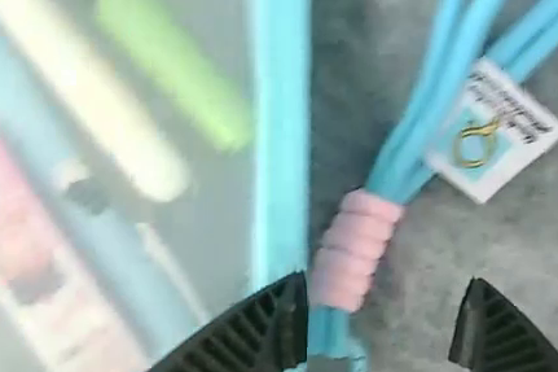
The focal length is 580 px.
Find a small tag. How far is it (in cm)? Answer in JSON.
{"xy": [497, 130], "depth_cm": 15.5}
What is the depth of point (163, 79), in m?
0.16
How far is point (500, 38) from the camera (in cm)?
15.4
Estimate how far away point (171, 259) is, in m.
0.17
